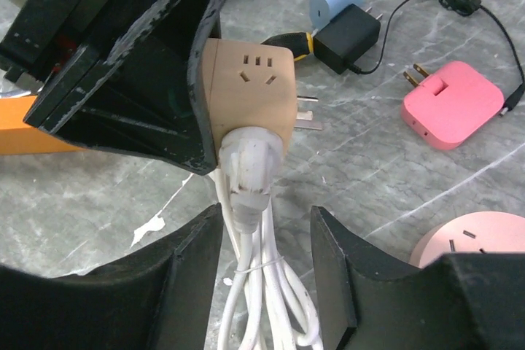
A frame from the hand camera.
(1) If y grows downward from the top of the photo, does the black charger have a bigger y than the pink adapter?
Solution: no
(2) Suppose the picture is rotated 360 degrees. Which side of the gripper would the pink adapter then be on, right or left?
Solution: right
(3) From the camera's viewpoint, would 'go right of the round pink socket' be a good hint for finding the black charger?
Solution: no
(4) Told to pick the object farther right in the photo, which should the robot choose: the round pink socket or the black charger?
Solution: the round pink socket
(5) Without any mirroring error, which side of the gripper does the pink adapter show up on in the camera image, right or left?
Solution: right
